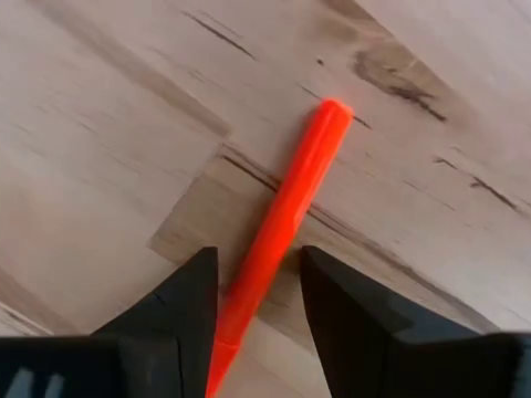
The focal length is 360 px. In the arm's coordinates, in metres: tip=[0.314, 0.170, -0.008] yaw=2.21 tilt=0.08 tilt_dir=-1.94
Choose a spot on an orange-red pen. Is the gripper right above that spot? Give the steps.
Orange-red pen: at (294, 194)
Spot straight below the gripper: (264, 259)
Gap right in the image ~ 0.008 m
Gap up in the image ~ 0.022 m
Image right, in the arm's axes = (cos(yaw), sin(yaw)) = (cos(2.21), sin(2.21)) = (-0.597, 0.803)
Image up, in the arm's axes = (-sin(yaw), cos(yaw)) = (-0.803, -0.597)
Move = gap right * image right + gap up * image up = 0.008 * (-0.597, 0.803) + 0.022 * (-0.803, -0.597) = (-0.022, -0.007) m
Target = tip + move = (0.314, 0.170) + (-0.022, -0.007) = (0.292, 0.163) m
Length of the move = sqrt((-0.022)**2 + (-0.007)**2) = 0.023 m
Lined up (within 0.02 m)? 0.023 >= 0.02, so no
